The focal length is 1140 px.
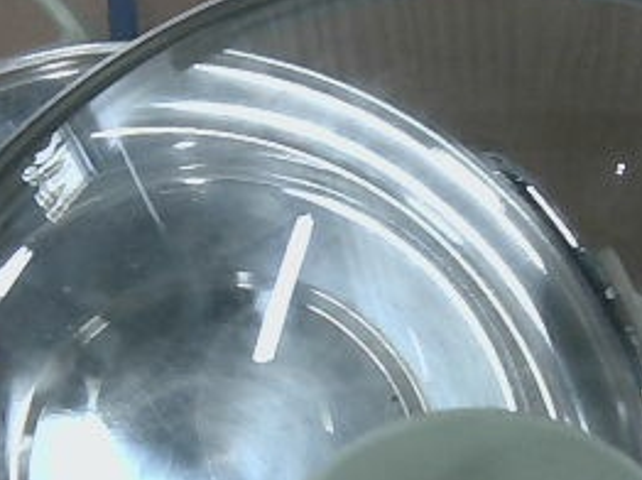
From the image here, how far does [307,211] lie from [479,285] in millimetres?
42

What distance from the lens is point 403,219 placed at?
252mm

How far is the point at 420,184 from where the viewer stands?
24.5 cm

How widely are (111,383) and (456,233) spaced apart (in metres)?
0.09

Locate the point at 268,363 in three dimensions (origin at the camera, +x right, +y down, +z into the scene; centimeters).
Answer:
(-1.3, 3.0, 27.5)

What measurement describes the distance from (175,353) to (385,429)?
0.368 ft

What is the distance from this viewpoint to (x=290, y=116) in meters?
0.23

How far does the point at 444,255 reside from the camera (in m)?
0.26

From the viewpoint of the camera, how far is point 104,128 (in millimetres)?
225

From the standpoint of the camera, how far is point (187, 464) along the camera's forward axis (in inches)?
10.66

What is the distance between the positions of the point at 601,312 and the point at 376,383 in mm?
57

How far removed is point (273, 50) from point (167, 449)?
0.10 metres

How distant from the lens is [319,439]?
276 millimetres

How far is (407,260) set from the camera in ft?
0.85

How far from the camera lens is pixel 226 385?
0.898 feet

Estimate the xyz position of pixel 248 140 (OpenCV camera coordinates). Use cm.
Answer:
(-1.5, -2.0, 23.9)

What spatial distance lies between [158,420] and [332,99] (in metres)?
0.09

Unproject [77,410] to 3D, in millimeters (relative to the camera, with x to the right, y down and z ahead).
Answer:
(-55, 39, 260)
